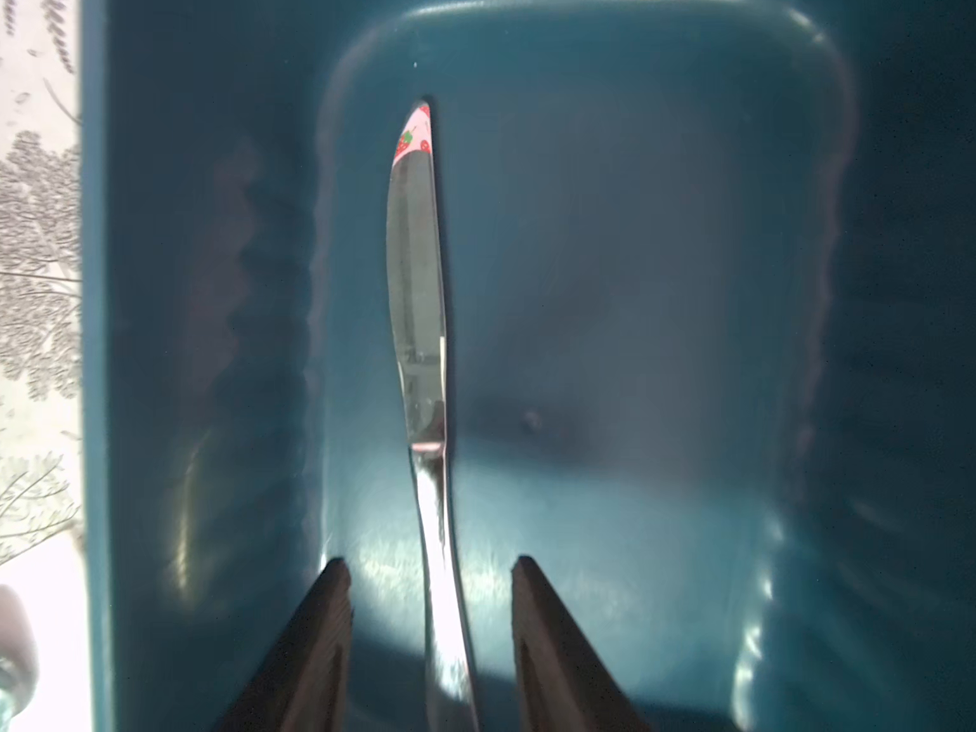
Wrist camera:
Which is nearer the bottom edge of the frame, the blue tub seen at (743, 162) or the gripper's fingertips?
The gripper's fingertips

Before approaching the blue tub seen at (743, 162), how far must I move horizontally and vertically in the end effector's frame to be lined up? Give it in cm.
right: 8.1; up: 7.7

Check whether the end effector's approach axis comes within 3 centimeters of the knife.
No

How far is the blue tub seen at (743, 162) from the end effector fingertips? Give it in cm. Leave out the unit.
12.4

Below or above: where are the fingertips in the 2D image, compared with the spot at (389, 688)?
Above

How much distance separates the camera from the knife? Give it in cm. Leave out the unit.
12.8

